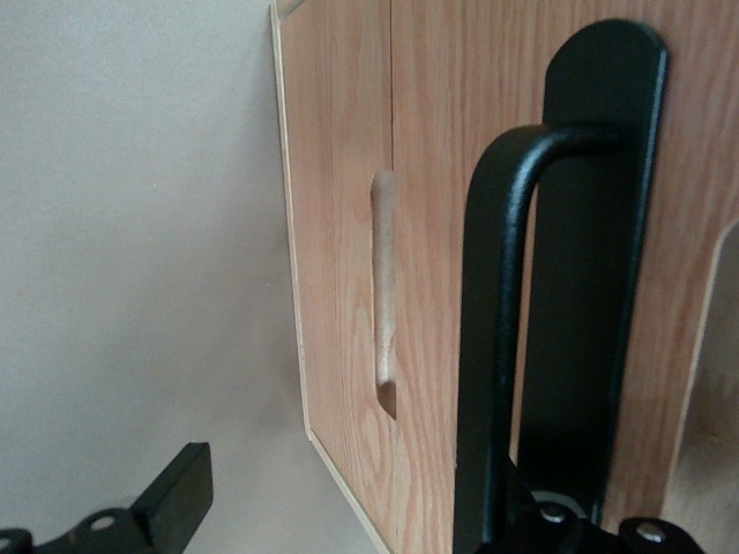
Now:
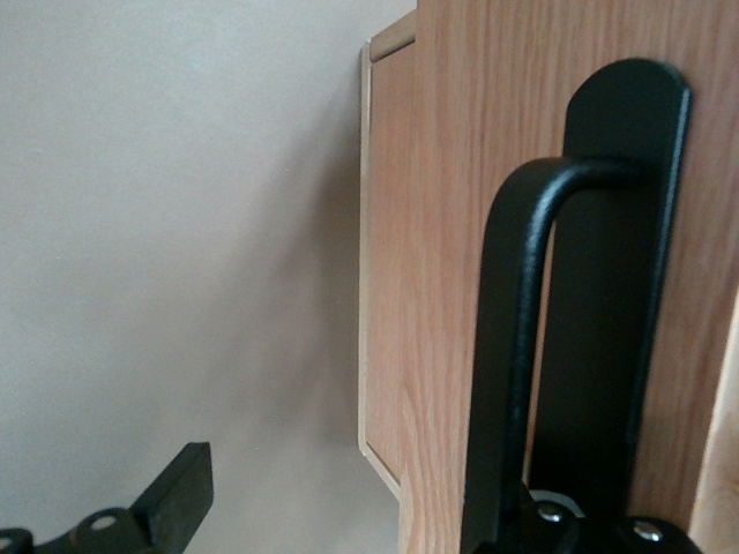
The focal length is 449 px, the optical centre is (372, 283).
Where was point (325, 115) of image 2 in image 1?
[234, 83]
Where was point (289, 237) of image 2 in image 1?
[205, 218]
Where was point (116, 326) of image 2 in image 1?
[15, 324]
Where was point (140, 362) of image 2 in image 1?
[50, 361]
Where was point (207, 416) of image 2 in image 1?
[133, 411]
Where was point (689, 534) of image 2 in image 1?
moved
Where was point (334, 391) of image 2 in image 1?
[272, 377]
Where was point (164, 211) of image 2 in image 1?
[57, 197]
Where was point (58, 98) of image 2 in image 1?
out of view
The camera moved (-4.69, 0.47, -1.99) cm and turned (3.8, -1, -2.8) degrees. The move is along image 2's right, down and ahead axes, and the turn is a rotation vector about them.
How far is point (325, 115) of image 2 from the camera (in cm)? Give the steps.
In image 1: (234, 83)
Lens distortion: small
With the camera's turn undone = (234, 83) rotated by (-3.8, 1, 2.8) degrees = (255, 113)
Shift in x = 255 - 325 = -70 px
Pixels from centre = 255 - 372 = -117 px
Depth = (focal length × move right - pixels from centre × move ahead) / shift = (449 × (-4.69) - (-117) × (-1.99)) / (-70) = (-2105.81 - 232.83) / (-70) = -2338.64 / (-70) = 33.4 cm
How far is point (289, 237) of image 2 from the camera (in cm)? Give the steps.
In image 1: (205, 218)
Lens distortion: small
With the camera's turn undone = (205, 218) rotated by (-3.8, 1, 2.8) degrees = (218, 241)
Shift in x = 218 - 289 = -71 px
Pixels from centre = 218 - 372 = -154 px
Depth = (focal length × move right - pixels from centre × move ahead) / shift = (449 × (-4.69) - (-154) × (-1.99)) / (-71) = (-2105.81 - 306.46) / (-71) = -2412.27 / (-71) = 34.0 cm
